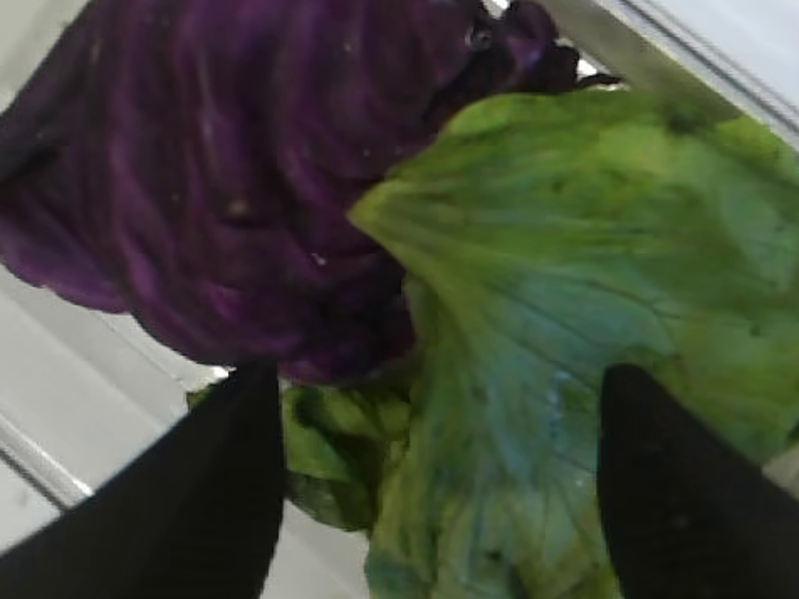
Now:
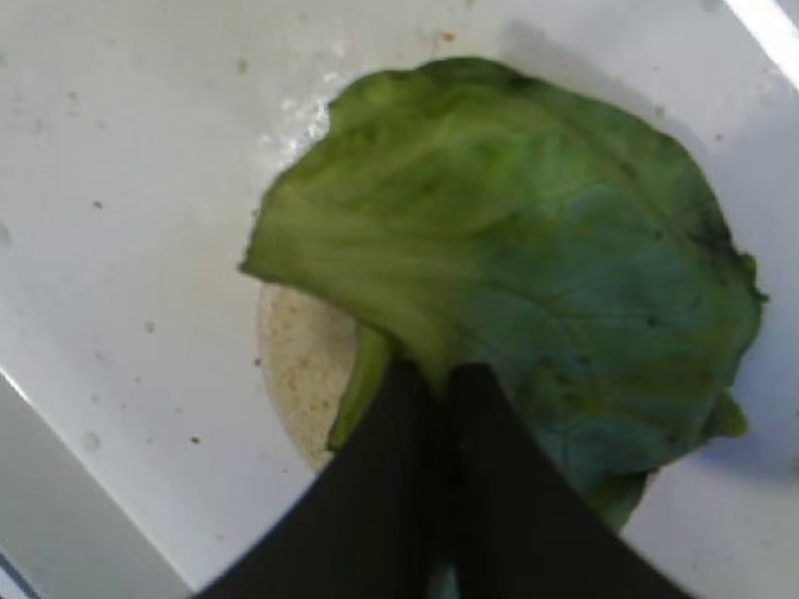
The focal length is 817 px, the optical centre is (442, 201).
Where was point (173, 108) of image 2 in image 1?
out of view
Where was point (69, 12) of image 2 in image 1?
out of view
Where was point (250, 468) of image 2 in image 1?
out of view
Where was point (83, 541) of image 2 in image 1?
out of view
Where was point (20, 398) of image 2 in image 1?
out of view
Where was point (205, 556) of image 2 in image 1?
out of view
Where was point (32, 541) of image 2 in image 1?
out of view
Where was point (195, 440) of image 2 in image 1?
out of view
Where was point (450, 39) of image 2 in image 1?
out of view
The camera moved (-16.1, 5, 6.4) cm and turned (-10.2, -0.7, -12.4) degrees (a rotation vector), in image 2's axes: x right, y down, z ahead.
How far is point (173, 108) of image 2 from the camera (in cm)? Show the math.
In image 1: out of view, so can't triangulate
Depth by eye ~ 17.4 cm
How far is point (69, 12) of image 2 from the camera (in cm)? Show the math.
In image 1: out of view, so can't triangulate
Depth by eye ~ 17.3 cm
